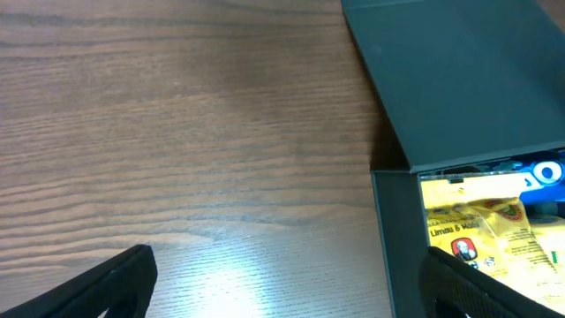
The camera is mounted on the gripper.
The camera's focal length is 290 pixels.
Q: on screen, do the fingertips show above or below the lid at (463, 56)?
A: below
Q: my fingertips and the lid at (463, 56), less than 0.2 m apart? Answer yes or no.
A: no
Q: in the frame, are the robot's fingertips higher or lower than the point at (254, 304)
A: higher
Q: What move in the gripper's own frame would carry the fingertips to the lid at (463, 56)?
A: 0.162 m right, 0.042 m up and 0.201 m forward
